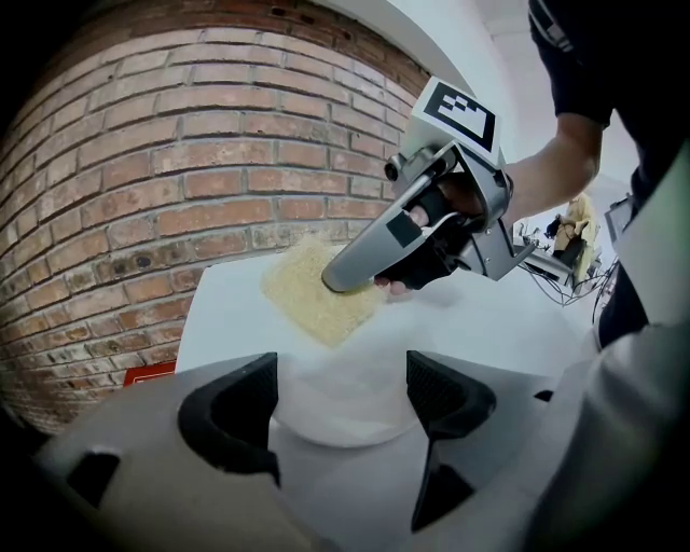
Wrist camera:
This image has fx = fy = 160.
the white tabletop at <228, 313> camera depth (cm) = 16.4
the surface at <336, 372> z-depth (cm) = 11.4
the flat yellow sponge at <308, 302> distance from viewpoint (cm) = 13.2
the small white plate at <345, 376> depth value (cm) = 11.1
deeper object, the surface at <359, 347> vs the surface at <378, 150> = surface at <378, 150>
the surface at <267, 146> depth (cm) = 25.6
